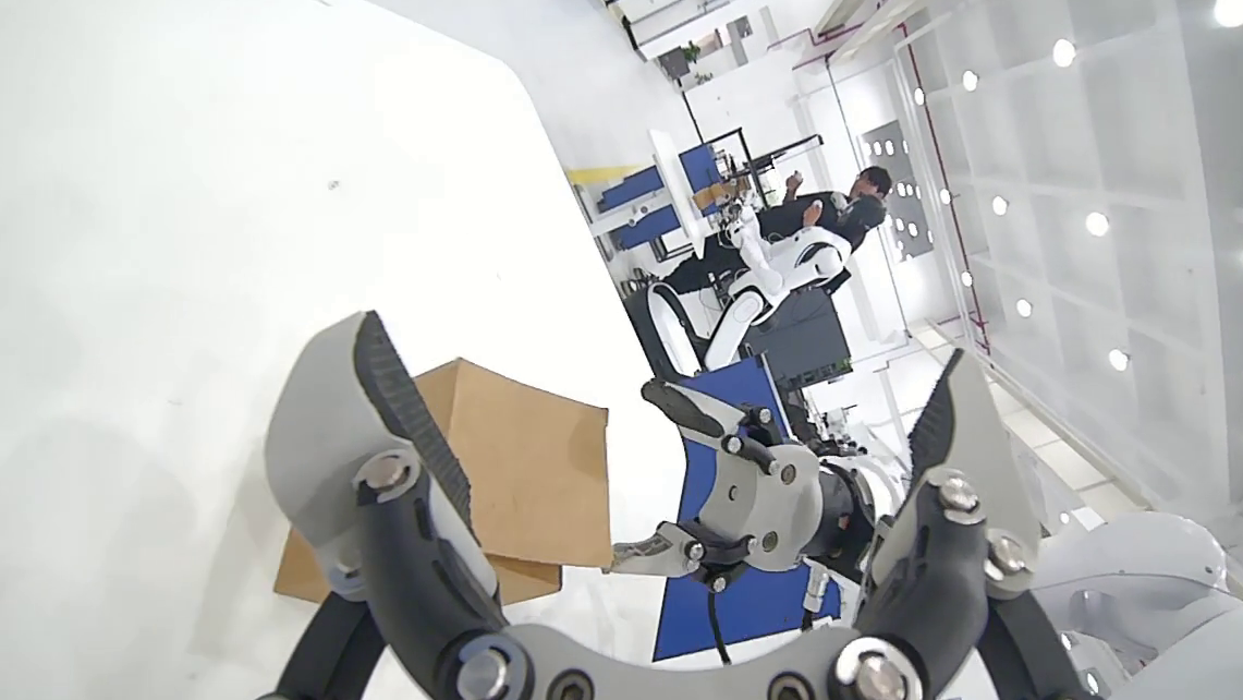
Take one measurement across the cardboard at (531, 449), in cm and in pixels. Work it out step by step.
True size ≈ 8.8 cm
Edges: (503, 376), (577, 565)
Size in pixels = √((577 - 503)² + (565 - 376)²) = 203 px
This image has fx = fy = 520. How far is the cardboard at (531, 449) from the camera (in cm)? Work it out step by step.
Distance from the camera = focal length · true size / size in pixels = 520 · 8.8 / 203 = 22.5 cm
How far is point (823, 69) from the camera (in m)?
6.498
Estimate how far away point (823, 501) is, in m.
0.309
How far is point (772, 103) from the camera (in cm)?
660.0
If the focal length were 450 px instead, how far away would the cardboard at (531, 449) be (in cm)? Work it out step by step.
Distance from the camera = focal length · true size / size in pixels = 450 · 8.8 / 203 = 19.5 cm
